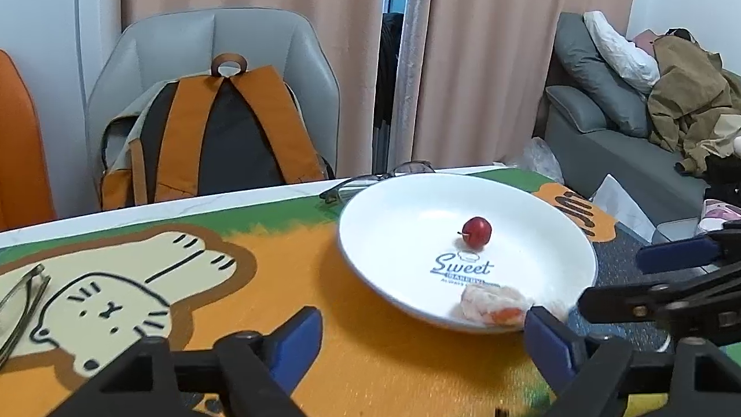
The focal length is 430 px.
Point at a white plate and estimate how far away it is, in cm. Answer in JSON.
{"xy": [399, 229], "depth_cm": 36.8}
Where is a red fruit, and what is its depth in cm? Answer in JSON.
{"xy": [476, 231], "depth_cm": 36.7}
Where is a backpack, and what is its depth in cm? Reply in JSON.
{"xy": [202, 134], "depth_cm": 58.4}
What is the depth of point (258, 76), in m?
0.657
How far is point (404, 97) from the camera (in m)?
1.662
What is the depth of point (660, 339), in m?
0.303
